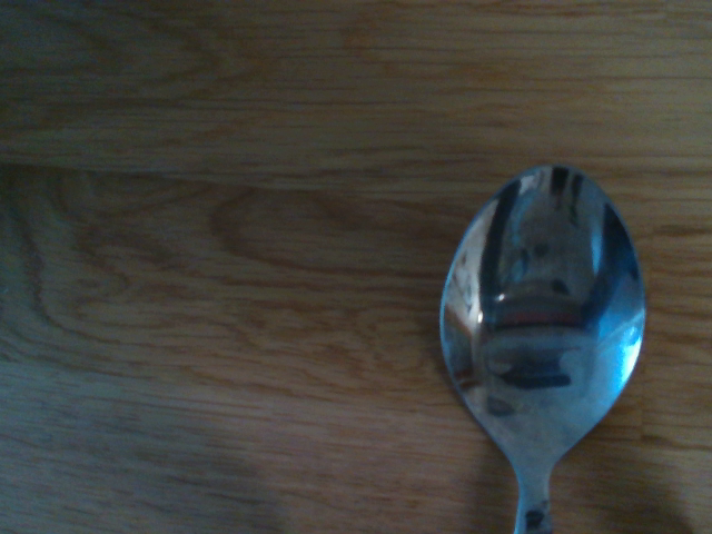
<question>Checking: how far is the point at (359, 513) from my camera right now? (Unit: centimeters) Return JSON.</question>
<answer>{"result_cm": 15.6}</answer>
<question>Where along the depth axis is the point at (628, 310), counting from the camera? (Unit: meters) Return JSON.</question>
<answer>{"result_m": 0.139}</answer>
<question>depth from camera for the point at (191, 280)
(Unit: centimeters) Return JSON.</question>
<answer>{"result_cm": 16.9}</answer>
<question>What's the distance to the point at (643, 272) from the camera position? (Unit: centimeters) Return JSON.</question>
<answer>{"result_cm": 15.8}</answer>
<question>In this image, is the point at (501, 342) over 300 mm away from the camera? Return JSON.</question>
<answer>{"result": false}</answer>
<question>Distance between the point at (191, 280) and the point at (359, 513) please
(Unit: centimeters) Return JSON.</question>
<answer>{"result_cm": 6.9}</answer>
